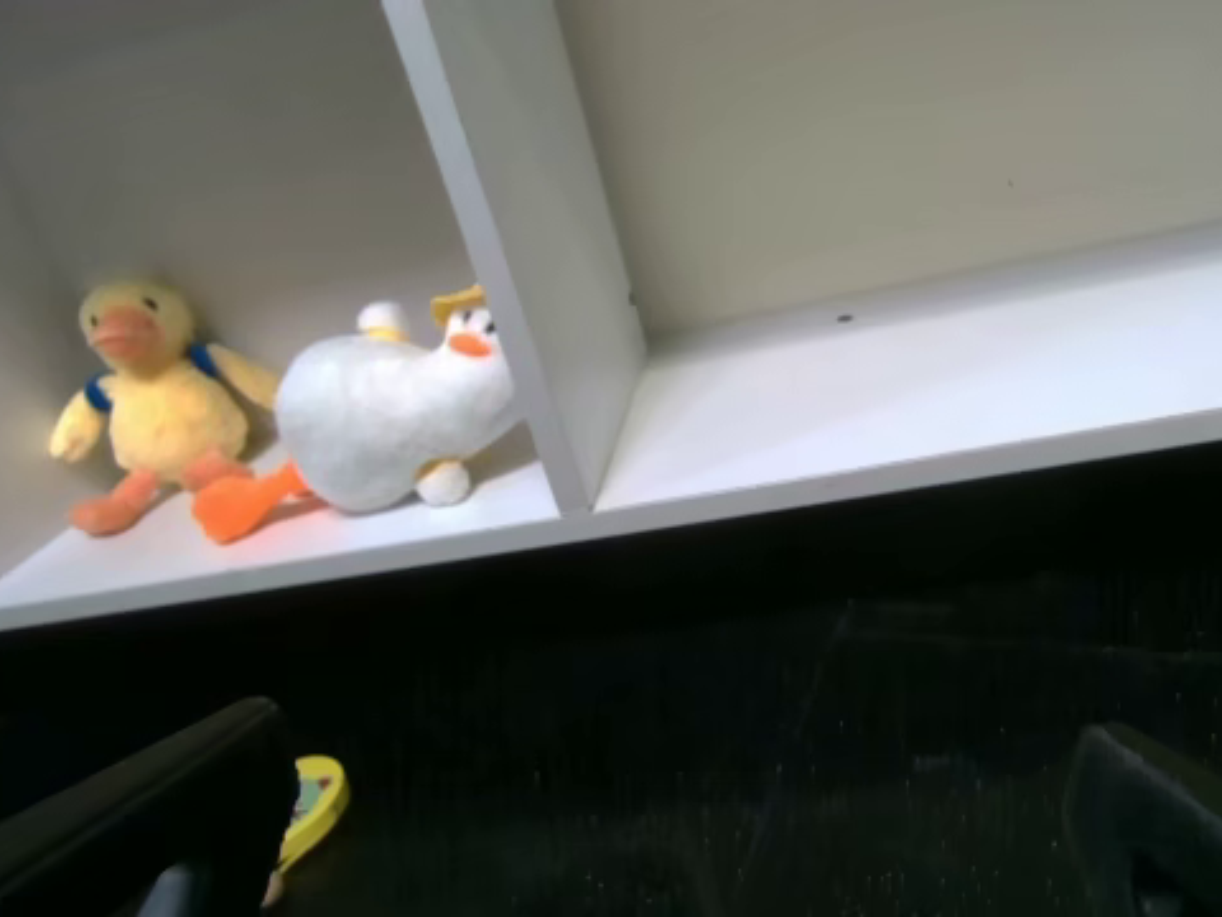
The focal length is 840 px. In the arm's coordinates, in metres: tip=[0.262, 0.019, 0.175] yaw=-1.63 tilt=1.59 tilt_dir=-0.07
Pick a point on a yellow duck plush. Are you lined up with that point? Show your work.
Yellow duck plush: at (161, 406)
Spot straight below the gripper: below the image
Error right in the image ≈ -0.295 m
Error up in the image ≈ 0.317 m
Image right, in the arm's axes = (cos(yaw), sin(yaw)) = (cos(-1.63), sin(-1.63)) = (-0.059, -0.998)
Image up, in the arm's axes = (-sin(yaw), cos(yaw)) = (0.998, -0.059)
Move = error right * image right + error up * image up = -0.295 * (-0.059, -0.998) + 0.317 * (0.998, -0.059) = (0.334, 0.276) m
Target = tip + move = (0.262, 0.019) + (0.334, 0.276) = (0.596, 0.295) m
Length of the move = sqrt(0.334^2 + 0.276^2) = 0.433 m
Lined up (within 0.02 m)? 0.433 >= 0.02, so no
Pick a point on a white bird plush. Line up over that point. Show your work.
White bird plush: at (393, 408)
Spot straight below the gripper: below the image
Error right in the image ≈ -0.137 m
Error up in the image ≈ 0.236 m
Image right, in the arm's axes = (cos(yaw), sin(yaw)) = (cos(-1.63), sin(-1.63)) = (-0.059, -0.998)
Image up, in the arm's axes = (-sin(yaw), cos(yaw)) = (0.998, -0.059)
Move = error right * image right + error up * image up = -0.137 * (-0.059, -0.998) + 0.236 * (0.998, -0.059) = (0.244, 0.123) m
Target = tip + move = (0.262, 0.019) + (0.244, 0.123) = (0.506, 0.142) m
Length of the move = sqrt(0.244^2 + 0.123^2) = 0.273 m
Lined up to begin with (within 0.02 m)? 0.273 >= 0.02, so no
